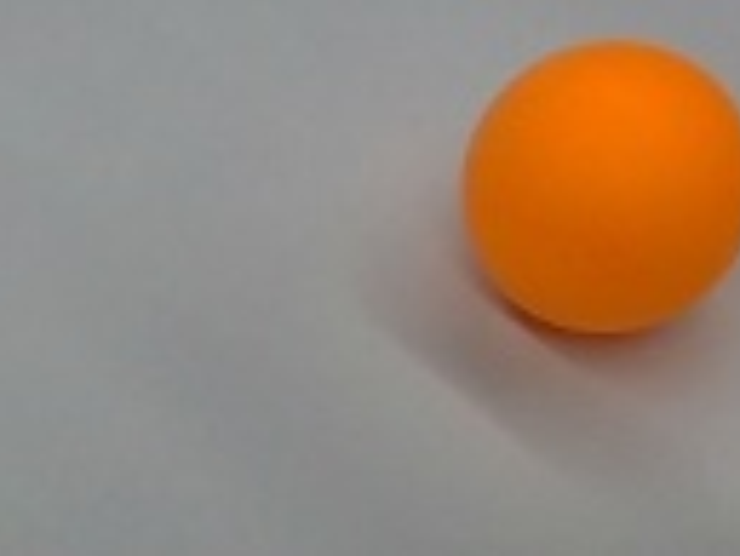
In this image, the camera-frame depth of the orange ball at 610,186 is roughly 0.162 m.
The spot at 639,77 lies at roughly 0.167 m from the camera.
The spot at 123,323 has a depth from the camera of 0.182 m.
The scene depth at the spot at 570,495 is 0.169 m.
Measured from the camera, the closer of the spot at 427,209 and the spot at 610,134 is the spot at 610,134.
